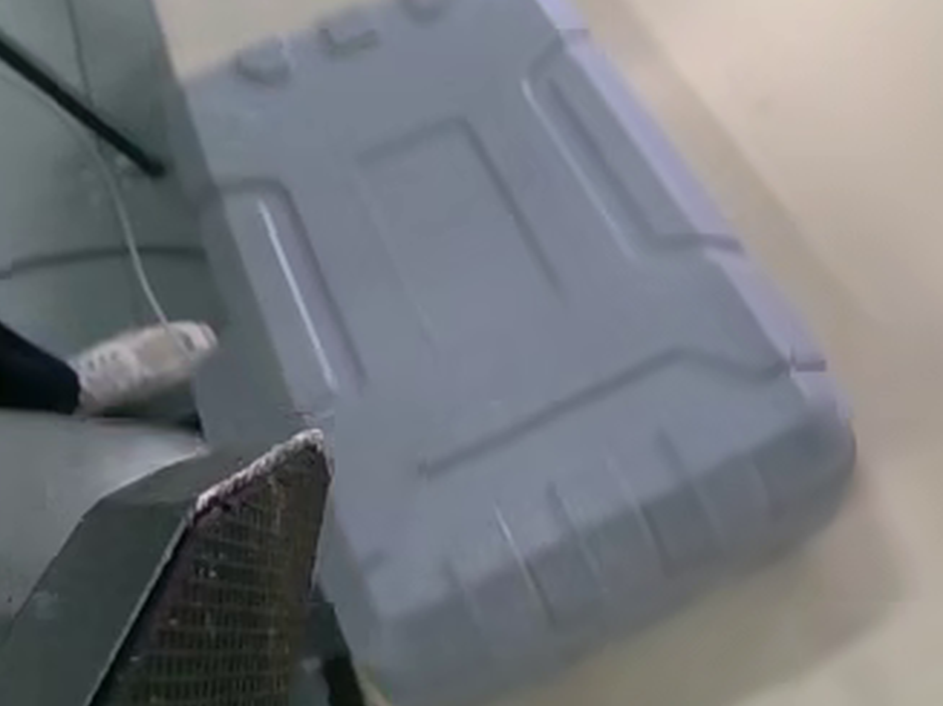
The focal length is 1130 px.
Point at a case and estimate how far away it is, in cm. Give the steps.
Position in the image: (494, 312)
Endpoints: (292, 403), (727, 224)
Apparent span = √((727 - 292)² + (403 - 224)²) = 470 px
Real span ≈ 10.9 cm
Depth = focal length · real span / apparent span = 1130 · 10.9 / 470 = 26.2 cm
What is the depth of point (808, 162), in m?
0.312
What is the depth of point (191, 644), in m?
0.070
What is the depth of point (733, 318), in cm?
25.1
